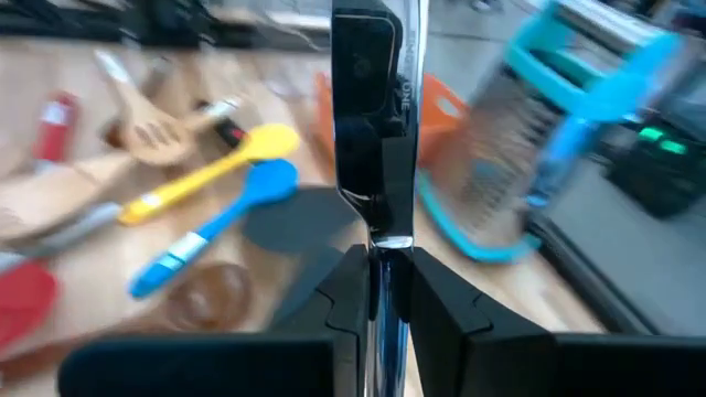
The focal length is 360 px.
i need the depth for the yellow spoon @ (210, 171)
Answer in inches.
Maybe 15 in.
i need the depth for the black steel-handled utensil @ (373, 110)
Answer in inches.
Maybe 3 in.
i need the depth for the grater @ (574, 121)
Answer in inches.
Maybe 12 in.
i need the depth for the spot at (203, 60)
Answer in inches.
Maybe 22 in.
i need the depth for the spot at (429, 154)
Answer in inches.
Maybe 18 in.
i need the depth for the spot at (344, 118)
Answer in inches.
Maybe 3 in.
